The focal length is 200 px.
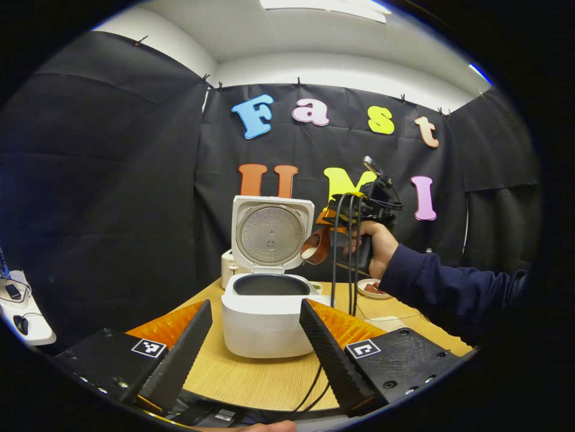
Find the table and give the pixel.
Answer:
(264, 378)

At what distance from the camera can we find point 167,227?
2.380 feet

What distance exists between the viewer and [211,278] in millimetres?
937

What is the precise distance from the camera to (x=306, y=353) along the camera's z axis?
0.315 metres

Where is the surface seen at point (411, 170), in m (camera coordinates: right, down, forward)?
(0.734, -0.298, 0.914)

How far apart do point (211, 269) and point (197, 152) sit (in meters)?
0.729

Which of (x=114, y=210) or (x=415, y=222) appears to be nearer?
(x=114, y=210)

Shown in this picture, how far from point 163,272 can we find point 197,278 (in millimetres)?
233

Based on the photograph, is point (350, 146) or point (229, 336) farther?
point (350, 146)

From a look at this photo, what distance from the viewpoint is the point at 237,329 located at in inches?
10.02

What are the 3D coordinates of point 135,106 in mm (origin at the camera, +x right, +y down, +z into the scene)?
(-600, -525, 464)

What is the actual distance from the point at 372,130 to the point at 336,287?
0.953 meters

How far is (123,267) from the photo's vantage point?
50.8 centimetres

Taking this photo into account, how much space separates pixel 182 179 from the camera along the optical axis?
798 millimetres

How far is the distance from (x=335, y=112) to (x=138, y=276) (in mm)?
1359

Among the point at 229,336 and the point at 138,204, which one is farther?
the point at 138,204

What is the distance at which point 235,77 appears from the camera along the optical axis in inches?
37.77

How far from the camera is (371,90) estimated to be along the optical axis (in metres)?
0.930
